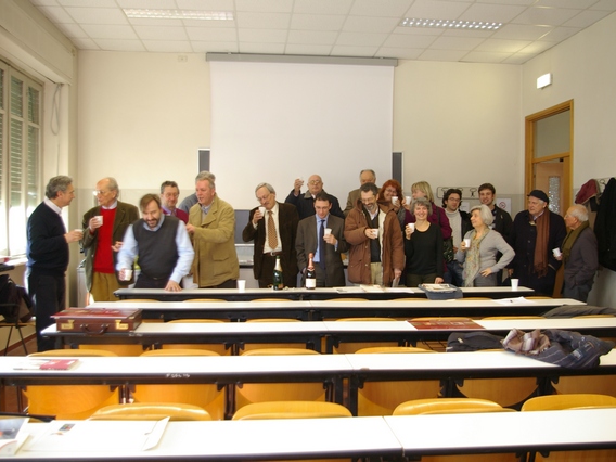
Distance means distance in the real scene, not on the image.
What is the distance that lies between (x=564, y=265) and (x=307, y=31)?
426 centimetres

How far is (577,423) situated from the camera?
172cm

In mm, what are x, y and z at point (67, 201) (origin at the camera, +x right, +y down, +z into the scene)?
(-2127, -264, 4591)

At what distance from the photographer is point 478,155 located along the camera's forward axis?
7.83 meters

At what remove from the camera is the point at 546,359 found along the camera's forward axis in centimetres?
241

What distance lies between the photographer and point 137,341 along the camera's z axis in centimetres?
300

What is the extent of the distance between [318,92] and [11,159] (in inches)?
161

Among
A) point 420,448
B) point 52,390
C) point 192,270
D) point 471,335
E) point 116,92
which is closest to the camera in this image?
point 420,448

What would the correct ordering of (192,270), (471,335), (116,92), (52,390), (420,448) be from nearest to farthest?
1. (420,448)
2. (52,390)
3. (471,335)
4. (192,270)
5. (116,92)

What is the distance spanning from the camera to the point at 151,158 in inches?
292

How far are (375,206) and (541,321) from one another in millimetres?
2207

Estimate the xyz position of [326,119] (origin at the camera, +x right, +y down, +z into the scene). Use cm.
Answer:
(28, -164, 756)

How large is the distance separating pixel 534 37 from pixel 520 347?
18.1ft

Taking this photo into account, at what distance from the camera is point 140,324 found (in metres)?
3.16

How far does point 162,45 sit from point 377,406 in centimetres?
619

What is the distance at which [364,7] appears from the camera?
5.81 meters

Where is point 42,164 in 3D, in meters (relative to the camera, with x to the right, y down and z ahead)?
(-3.50, -0.88, 6.85)

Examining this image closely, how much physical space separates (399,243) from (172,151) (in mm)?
3966

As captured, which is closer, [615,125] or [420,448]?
[420,448]

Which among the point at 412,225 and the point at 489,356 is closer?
the point at 489,356

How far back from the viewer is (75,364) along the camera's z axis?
7.61 ft

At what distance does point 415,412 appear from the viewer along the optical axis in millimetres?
1867

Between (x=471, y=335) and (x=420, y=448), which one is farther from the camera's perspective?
(x=471, y=335)
